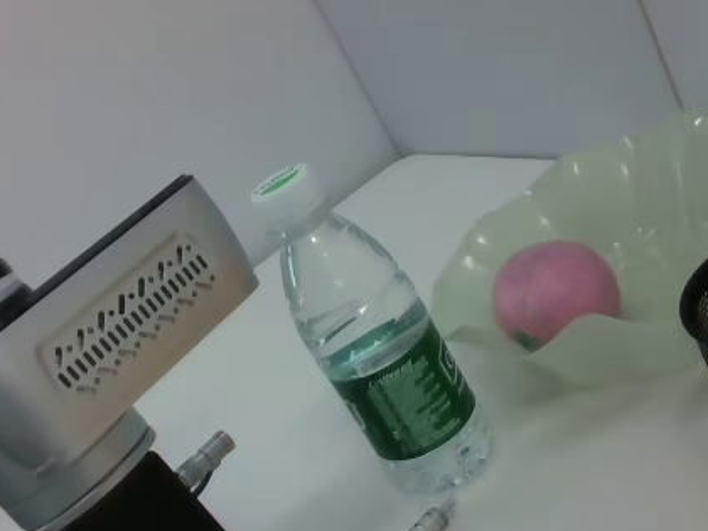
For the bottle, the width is 0.06m.
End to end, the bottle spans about 0.18m.
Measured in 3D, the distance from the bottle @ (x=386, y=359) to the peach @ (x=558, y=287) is 0.11m.
